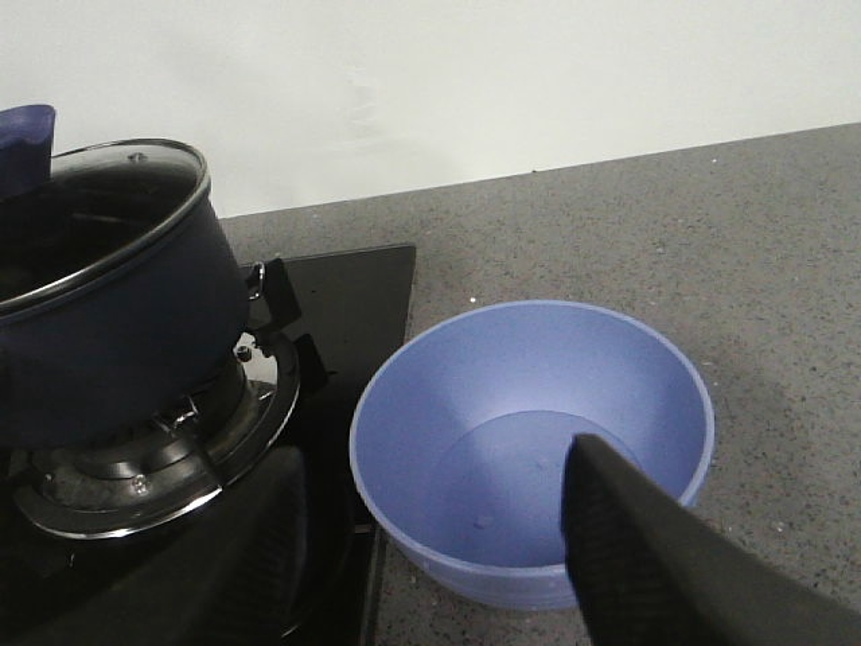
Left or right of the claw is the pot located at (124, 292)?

left

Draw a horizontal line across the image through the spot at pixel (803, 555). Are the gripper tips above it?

yes

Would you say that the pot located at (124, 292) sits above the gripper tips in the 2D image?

yes

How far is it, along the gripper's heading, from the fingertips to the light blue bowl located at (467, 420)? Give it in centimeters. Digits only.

21.1

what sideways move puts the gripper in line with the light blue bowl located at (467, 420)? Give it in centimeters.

right 1.9

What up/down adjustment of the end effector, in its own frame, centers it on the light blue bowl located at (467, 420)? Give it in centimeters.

down 10.9

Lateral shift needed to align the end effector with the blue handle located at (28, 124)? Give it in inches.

left 7.7

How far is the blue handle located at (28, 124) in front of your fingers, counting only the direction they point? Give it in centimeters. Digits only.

24.1

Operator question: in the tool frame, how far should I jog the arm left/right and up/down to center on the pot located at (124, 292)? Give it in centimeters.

left 13.3, then down 2.3

